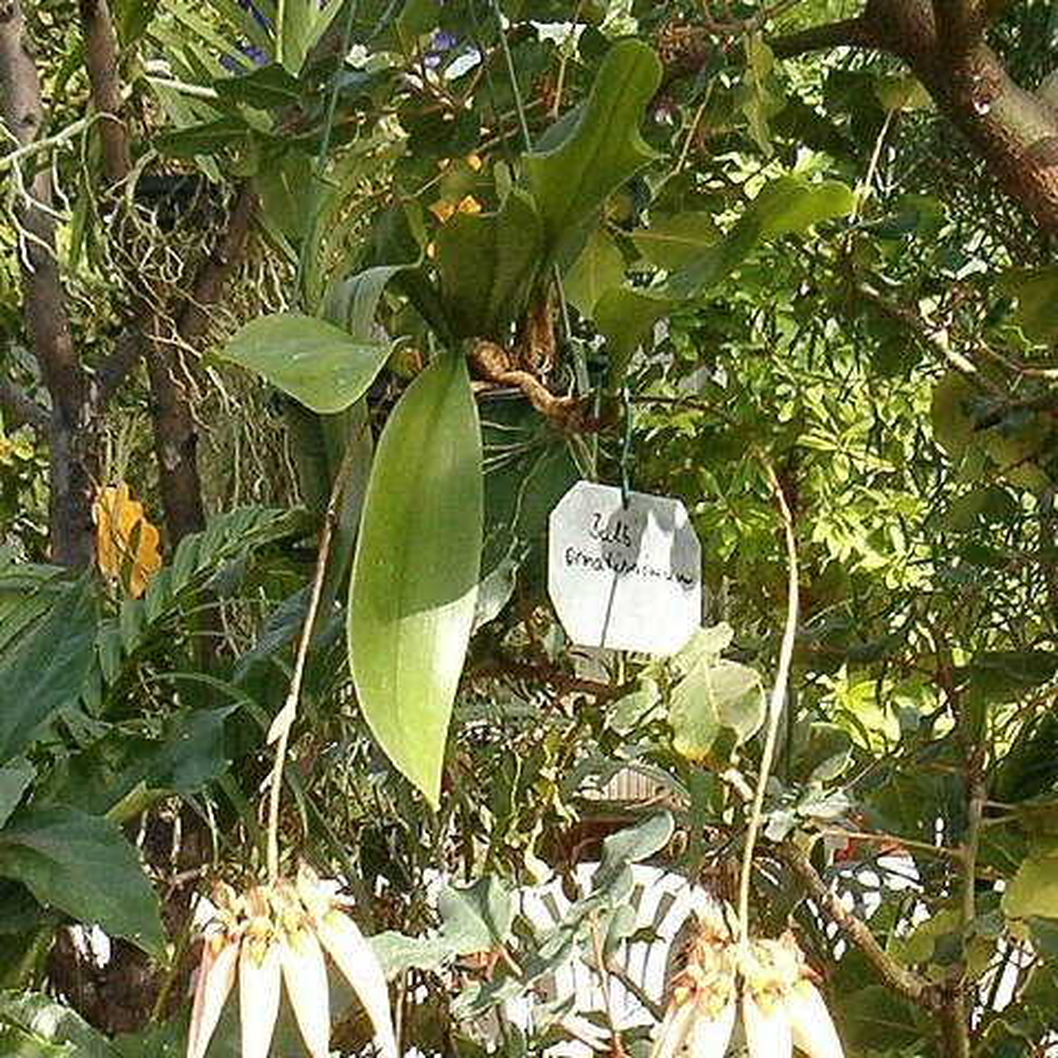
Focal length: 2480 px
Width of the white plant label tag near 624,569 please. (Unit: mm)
Approximately 58 mm
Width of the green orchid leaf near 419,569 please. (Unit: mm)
Approximately 40 mm
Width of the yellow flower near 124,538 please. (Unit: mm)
Approximately 36 mm
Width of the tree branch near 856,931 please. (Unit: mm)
Approximately 10 mm
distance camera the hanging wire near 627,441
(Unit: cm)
Approximately 90.8 cm
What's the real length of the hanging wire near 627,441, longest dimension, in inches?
Approximately 1.8 in
